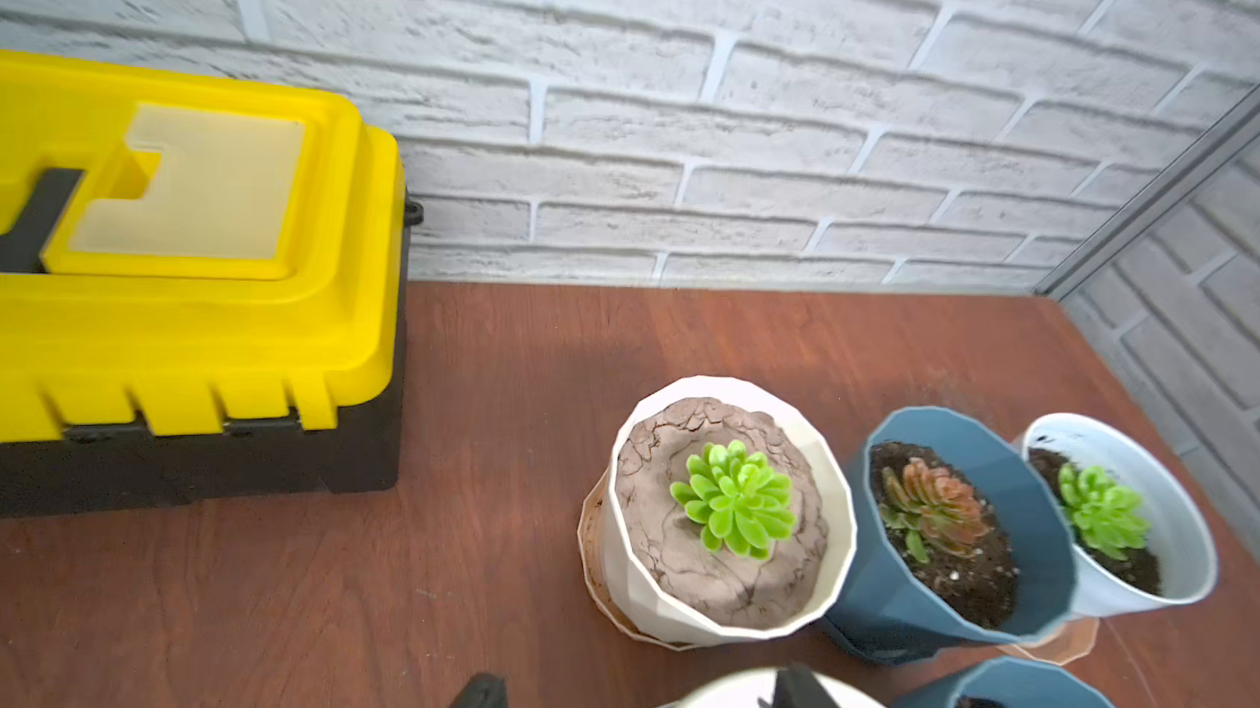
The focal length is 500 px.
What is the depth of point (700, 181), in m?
0.465
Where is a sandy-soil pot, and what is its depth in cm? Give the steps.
Position in the image: (890, 621)
Endpoints: (945, 645), (974, 420)
Size in the image = √((974 − 945)² + (645 − 420)²) = 227 px
Actual size ≈ 14.1 cm
Distance from the camera = focal length × actual size ÷ size in the image = 500 × 14.1 ÷ 227 = 31.1 cm
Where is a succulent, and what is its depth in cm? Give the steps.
Position in the image: (732, 497)
Endpoints: (689, 456), (775, 539)
Size in the image = √((775 − 689)² + (539 − 456)²) = 120 px
Actual size ≈ 6.2 cm
Distance from the camera = focal length × actual size ÷ size in the image = 500 × 6.2 ÷ 120 = 25.8 cm
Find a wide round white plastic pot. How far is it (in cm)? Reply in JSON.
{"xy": [663, 615], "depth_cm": 24.4}
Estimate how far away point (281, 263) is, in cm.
21.1
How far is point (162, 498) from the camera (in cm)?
29.6
